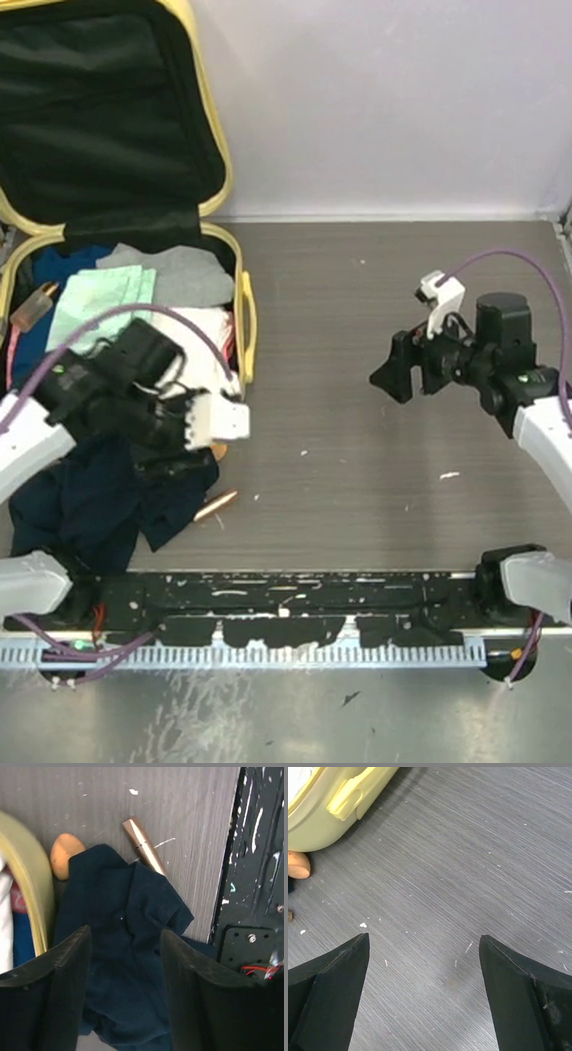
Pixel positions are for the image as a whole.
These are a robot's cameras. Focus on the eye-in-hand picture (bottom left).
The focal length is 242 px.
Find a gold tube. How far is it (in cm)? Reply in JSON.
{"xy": [143, 845], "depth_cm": 28.0}
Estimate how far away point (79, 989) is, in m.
0.101
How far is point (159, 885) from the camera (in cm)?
27.1
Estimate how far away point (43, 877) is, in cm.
23.9
